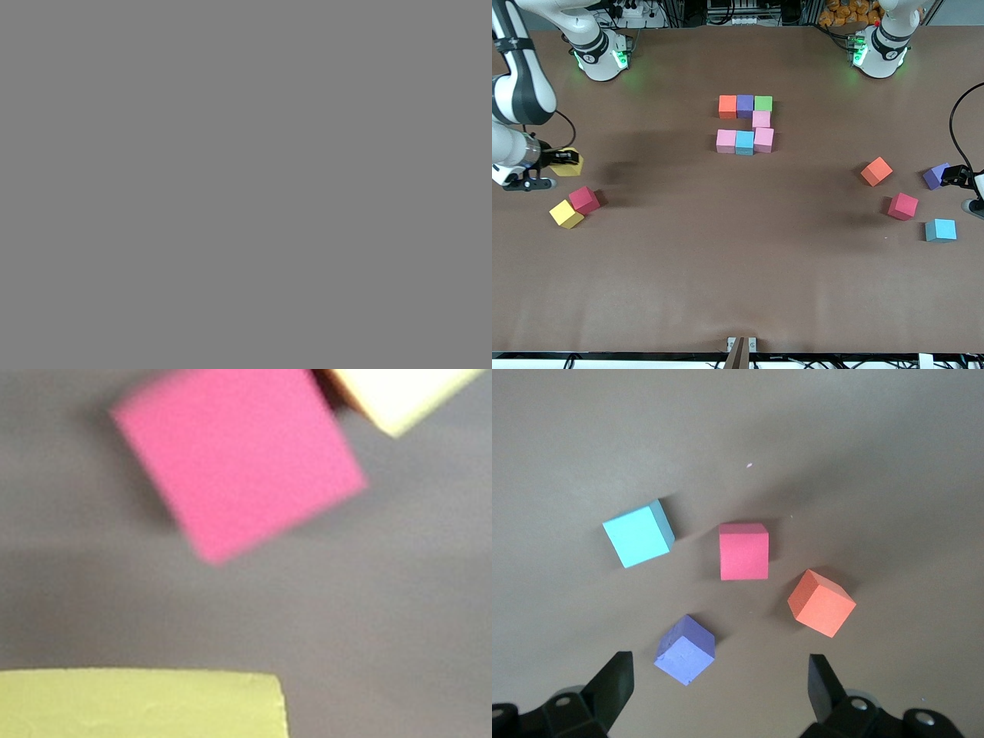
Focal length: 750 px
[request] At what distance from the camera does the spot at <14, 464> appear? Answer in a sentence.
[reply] The camera is separated from the spot at <14, 464> by 30.0 cm.
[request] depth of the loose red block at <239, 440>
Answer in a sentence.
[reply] The camera sees the loose red block at <239, 440> at a depth of 24.2 cm.
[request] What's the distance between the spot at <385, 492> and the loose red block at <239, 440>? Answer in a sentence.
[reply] The segment joining the spot at <385, 492> and the loose red block at <239, 440> has a length of 9.2 cm.
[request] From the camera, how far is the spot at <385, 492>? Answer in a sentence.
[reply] Along the camera's viewing axis, the spot at <385, 492> is 31.1 cm out.
